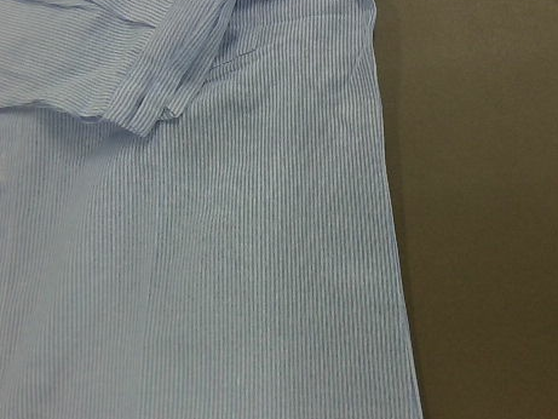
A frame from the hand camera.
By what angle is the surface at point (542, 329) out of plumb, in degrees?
90 deg
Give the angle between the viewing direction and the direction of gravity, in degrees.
18 deg
